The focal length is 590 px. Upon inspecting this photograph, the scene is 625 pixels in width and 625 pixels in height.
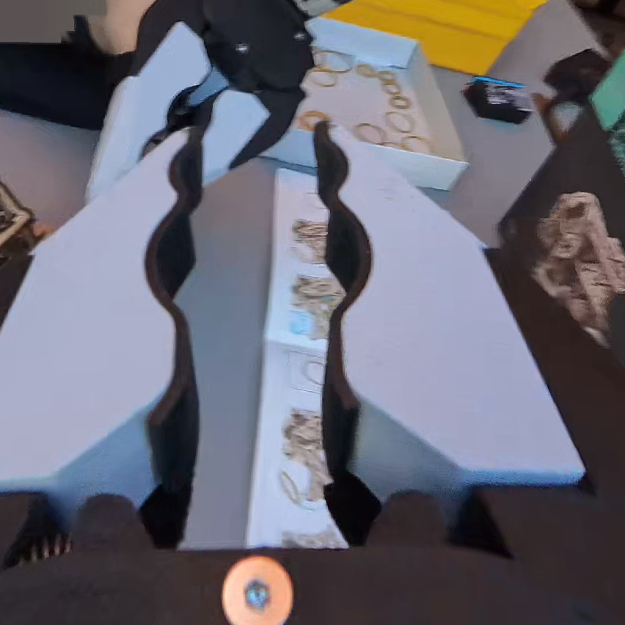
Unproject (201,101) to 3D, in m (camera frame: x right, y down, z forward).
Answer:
(-0.058, -0.109, 0.283)

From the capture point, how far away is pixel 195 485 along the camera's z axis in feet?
0.999

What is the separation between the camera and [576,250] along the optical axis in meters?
0.376

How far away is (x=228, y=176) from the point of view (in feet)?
1.390

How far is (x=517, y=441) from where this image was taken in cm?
7.3

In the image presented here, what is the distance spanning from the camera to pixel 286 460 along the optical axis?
1.059 feet

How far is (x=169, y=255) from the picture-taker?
10.0cm

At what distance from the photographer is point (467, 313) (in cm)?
8.7

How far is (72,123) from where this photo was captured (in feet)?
1.305

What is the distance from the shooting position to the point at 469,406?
76mm
